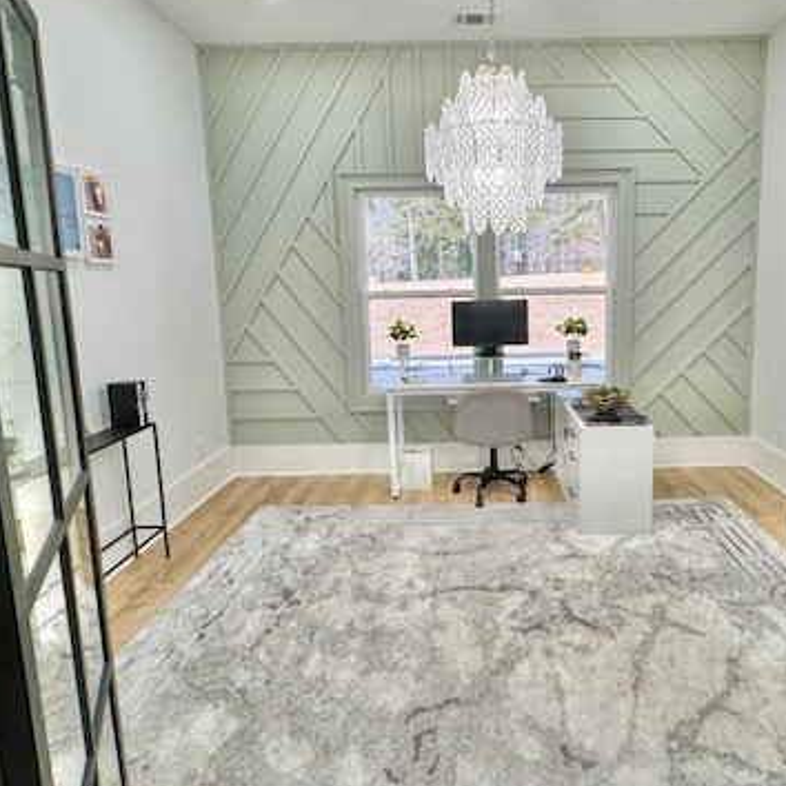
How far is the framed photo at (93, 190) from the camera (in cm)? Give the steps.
Edges: (91, 172), (97, 214)
Real size ~ 21.0 cm
Apparent size = sqrt((97 - 91)**2 + (214 - 172)**2) = 42 px
Focal length ~ 570 px
Distance = focal length * real size / apparent size = 570 * 21.0 / 42 = 285.0 cm
